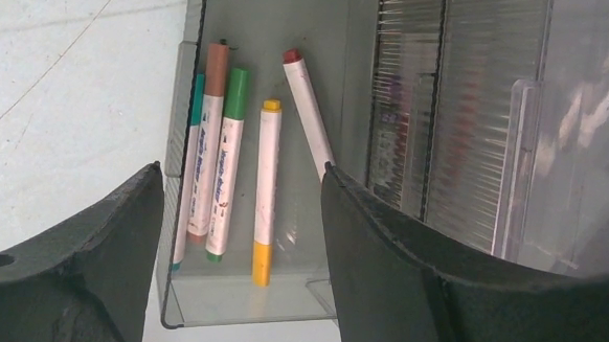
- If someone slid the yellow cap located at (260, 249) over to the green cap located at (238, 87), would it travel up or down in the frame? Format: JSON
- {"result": "up"}
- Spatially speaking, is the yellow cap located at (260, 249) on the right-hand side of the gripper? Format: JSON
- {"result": true}
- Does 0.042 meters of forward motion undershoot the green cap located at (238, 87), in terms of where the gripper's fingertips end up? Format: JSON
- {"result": true}
